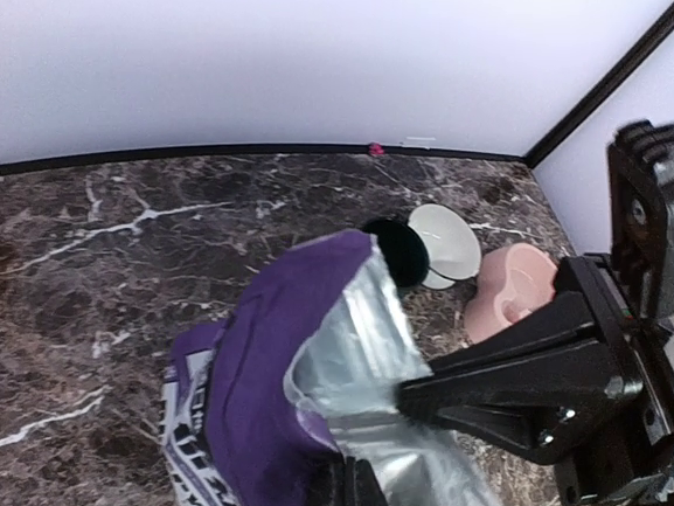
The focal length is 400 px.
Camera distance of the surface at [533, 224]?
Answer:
about 28 inches
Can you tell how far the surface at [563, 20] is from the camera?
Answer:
about 19 inches
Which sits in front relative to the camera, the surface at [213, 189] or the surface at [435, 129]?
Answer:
the surface at [213, 189]
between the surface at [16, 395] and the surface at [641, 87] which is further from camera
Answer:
the surface at [641, 87]
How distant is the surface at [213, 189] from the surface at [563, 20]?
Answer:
about 23 inches
